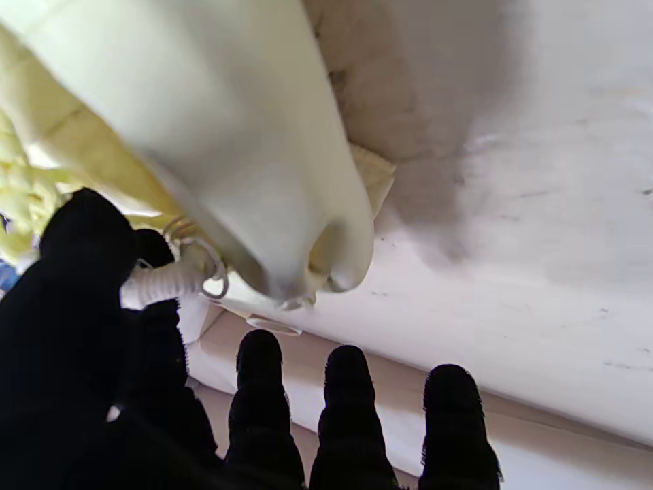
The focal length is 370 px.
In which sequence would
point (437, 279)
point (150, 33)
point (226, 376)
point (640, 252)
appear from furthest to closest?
point (226, 376), point (437, 279), point (640, 252), point (150, 33)

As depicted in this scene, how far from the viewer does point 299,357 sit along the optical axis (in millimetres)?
477

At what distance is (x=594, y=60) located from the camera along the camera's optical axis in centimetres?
8.0

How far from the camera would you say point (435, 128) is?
0.366 feet

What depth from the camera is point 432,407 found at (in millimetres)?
125

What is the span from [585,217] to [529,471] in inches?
10.17

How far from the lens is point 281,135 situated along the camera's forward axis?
80mm

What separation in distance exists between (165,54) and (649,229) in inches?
5.14

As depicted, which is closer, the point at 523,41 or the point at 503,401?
the point at 523,41

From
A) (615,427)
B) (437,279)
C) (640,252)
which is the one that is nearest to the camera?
(640,252)

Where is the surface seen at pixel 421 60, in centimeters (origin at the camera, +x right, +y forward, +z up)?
(2.3, 9.5, 4.5)

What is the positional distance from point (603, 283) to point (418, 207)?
0.225ft

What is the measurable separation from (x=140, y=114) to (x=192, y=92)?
1.2cm

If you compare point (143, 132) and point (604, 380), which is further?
point (604, 380)

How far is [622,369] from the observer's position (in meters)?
0.20

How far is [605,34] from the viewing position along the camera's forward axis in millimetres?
75

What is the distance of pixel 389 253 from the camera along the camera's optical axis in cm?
19.6

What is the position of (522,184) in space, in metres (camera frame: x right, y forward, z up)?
(0.057, 0.117, 0.018)

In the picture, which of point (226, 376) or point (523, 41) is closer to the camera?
point (523, 41)

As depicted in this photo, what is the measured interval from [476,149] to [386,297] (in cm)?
15.7

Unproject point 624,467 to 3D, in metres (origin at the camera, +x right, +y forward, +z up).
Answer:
(0.202, 0.273, -0.152)

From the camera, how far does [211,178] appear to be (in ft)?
0.27

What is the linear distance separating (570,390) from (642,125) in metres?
0.22
